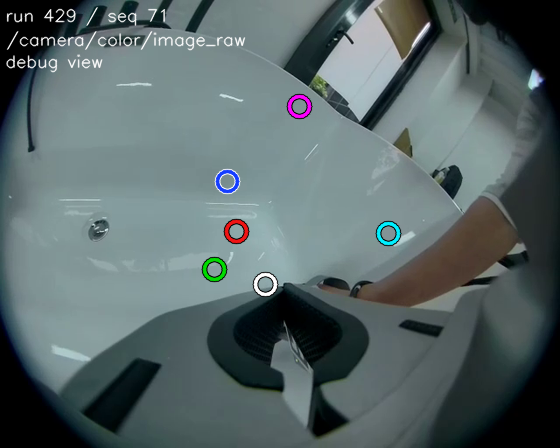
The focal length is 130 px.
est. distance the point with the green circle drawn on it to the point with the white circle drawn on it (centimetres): 14
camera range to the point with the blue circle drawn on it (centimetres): 37
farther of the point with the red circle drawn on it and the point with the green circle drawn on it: point with the red circle drawn on it
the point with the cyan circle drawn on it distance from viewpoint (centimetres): 29
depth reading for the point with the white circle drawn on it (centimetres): 35
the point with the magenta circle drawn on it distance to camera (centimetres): 31
